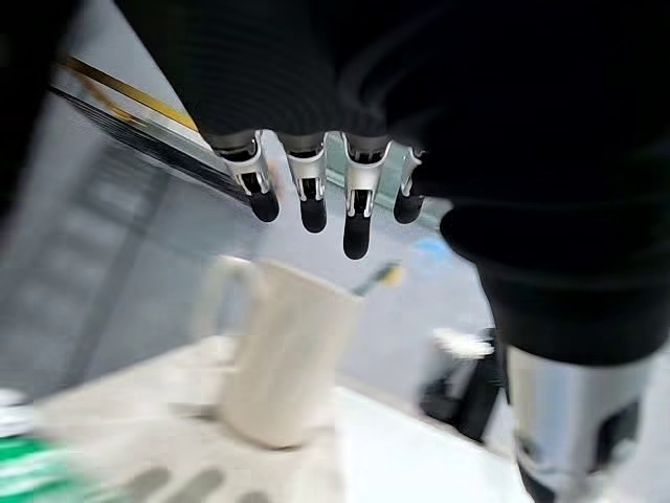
Kindly provide the distance between the surface at (159,133) and the surface at (272,411). (Unit: cm) Number only.
42.0
Camera distance of the surface at (441,381), in cm? Number only.
54.0
the surface at (443,305) further than 80 centimeters from cam
no
Check whether the distance from the camera to the surface at (272,411) exceeds 10 centimeters.
yes
29 centimeters — is the surface at (137,472) closer than that to the camera?
yes
How far does the camera sit from the surface at (198,92), in cm? Number only.
7.0
What's the as-the-crow-flies distance from the surface at (537,413) to the surface at (443,305), in cm? Number only.
51.4
In terms of distance from the camera, does the surface at (159,133) exceed the surface at (537,413)?
yes
